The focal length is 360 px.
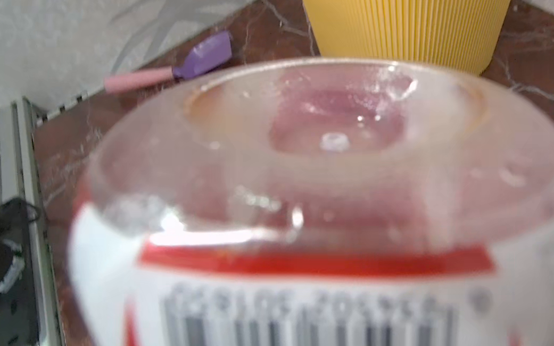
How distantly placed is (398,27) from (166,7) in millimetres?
515

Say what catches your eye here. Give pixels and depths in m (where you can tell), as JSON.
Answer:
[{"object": "red-labelled bottle", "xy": [332, 251]}, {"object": "yellow bin", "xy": [409, 13], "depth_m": 0.291}]

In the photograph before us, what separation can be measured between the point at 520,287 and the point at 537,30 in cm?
52.8

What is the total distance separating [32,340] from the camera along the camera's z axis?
42.8cm

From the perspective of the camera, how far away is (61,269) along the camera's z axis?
0.471 metres

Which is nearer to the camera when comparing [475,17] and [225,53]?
[475,17]

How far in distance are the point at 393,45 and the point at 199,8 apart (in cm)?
49.8

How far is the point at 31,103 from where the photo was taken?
694 mm

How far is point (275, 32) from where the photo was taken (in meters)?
0.585

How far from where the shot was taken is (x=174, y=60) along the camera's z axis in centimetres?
62.0

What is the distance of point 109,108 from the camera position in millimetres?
602

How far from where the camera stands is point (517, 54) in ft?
1.386

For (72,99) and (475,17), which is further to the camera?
(72,99)

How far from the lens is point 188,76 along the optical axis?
0.578 meters

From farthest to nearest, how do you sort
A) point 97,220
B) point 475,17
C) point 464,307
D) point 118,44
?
1. point 118,44
2. point 475,17
3. point 97,220
4. point 464,307

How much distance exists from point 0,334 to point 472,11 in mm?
569

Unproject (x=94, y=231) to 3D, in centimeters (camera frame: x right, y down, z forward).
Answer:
(-3.4, 1.0, 7.7)

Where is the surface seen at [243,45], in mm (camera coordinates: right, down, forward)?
(-53, -200, 593)
